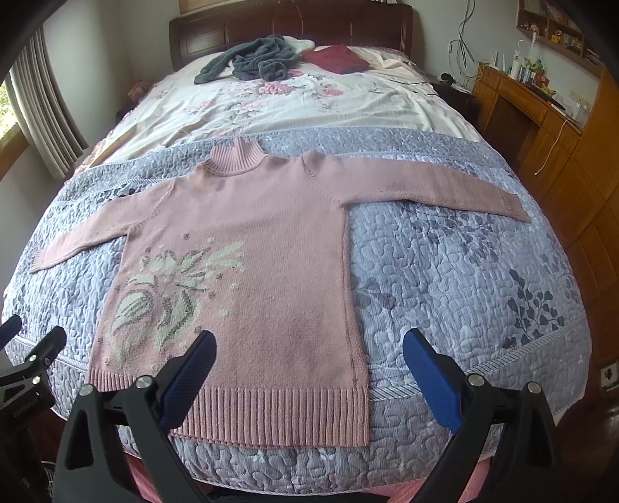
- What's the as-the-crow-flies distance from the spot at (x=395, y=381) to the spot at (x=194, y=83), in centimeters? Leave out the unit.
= 152.7
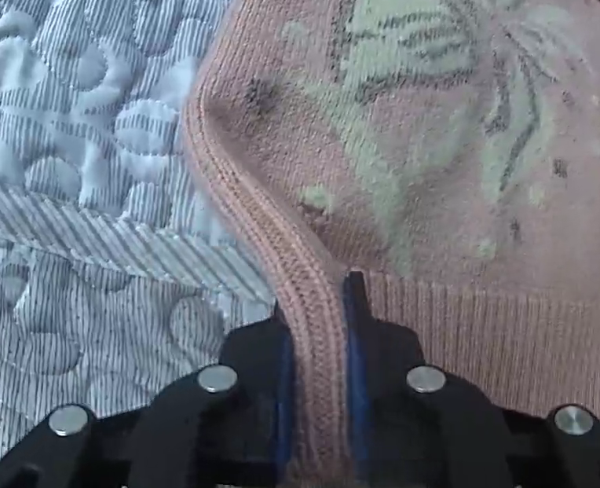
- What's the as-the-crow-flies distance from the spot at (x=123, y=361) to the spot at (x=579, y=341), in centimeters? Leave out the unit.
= 24.2
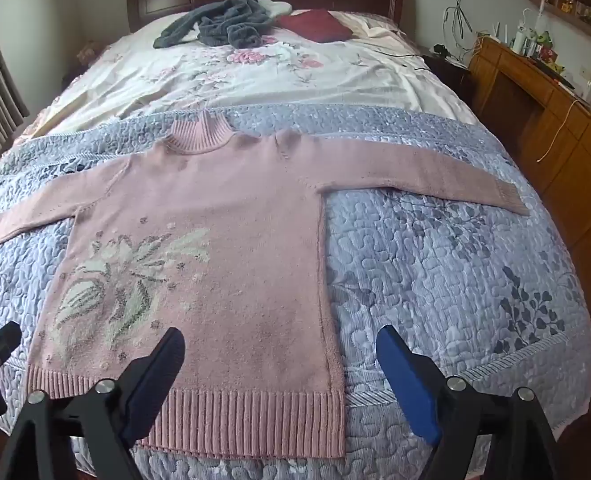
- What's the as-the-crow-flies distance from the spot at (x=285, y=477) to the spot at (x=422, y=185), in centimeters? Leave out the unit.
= 48.8
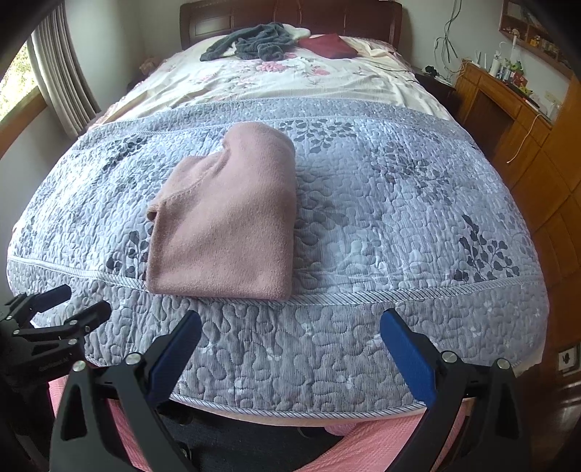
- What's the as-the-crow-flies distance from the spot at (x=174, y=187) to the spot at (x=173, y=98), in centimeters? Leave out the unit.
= 64.3
